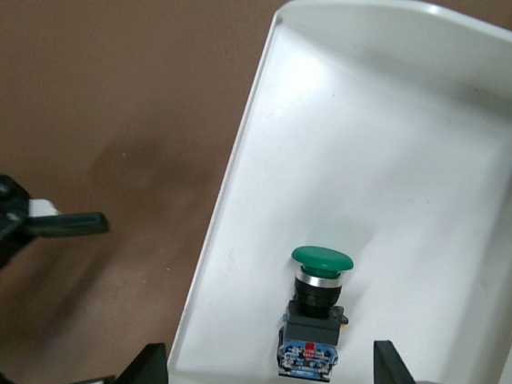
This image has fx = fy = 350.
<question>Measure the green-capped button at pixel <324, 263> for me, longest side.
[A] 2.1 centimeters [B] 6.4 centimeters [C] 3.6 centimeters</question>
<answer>[C] 3.6 centimeters</answer>
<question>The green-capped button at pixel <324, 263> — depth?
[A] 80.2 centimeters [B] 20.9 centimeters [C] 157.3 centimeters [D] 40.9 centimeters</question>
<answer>[B] 20.9 centimeters</answer>
